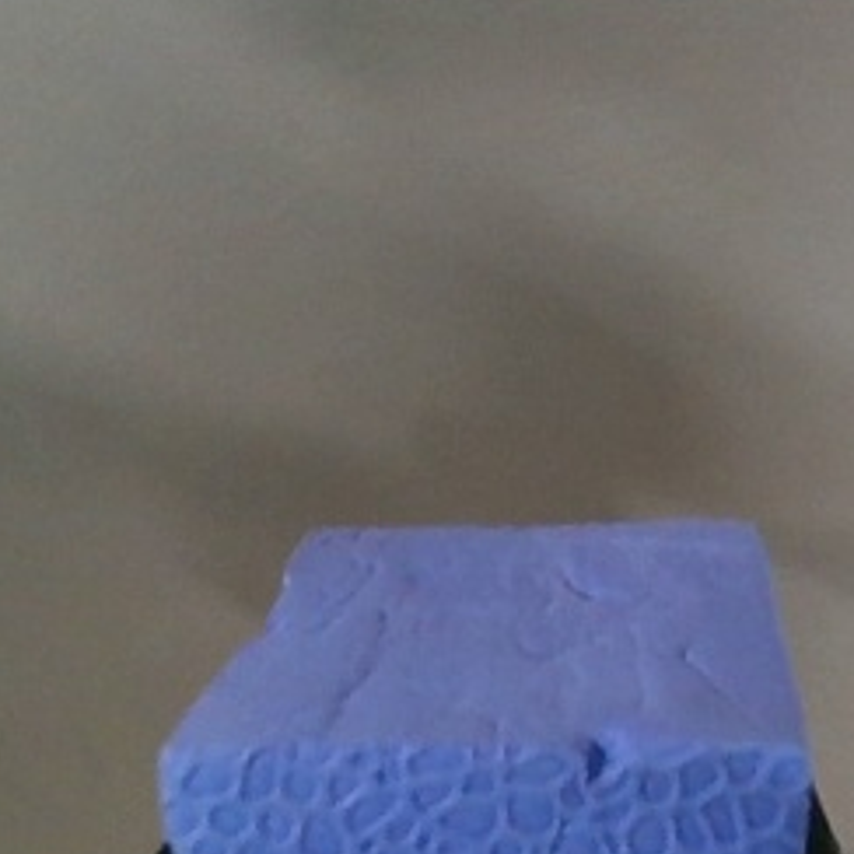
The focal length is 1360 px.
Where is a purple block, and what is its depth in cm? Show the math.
Position in the image: (488, 806)
Edges: (166, 829), (807, 818)
Size in the image = sqrt((807 - 166)^2 + (829 - 818)^2) = 641 px
Real size: about 5.5 cm
Distance from the camera = focal length * real size / size in the image = 1360 * 5.5 / 641 = 11.7 cm
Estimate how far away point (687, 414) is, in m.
0.217
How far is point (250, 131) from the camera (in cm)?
22.2
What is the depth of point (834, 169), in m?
0.204
